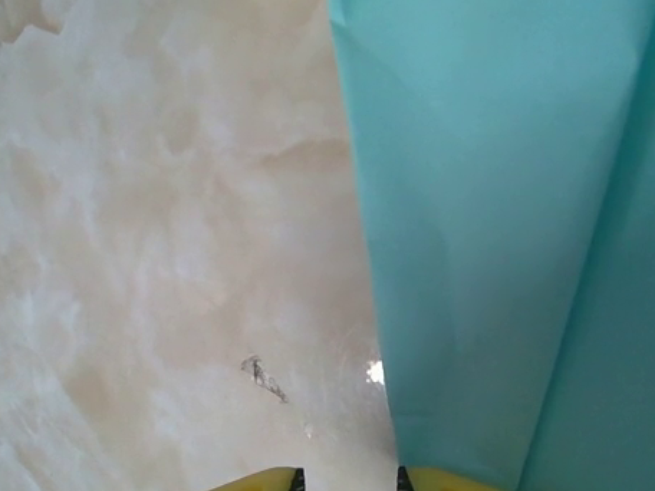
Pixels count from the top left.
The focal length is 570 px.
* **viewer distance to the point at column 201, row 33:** 11.7 centimetres
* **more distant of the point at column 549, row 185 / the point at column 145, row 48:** the point at column 145, row 48
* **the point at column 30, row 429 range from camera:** 20.1 centimetres
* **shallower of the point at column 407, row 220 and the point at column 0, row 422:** the point at column 407, row 220
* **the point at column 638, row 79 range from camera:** 6.9 centimetres
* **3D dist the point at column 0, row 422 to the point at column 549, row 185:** 22.6 centimetres
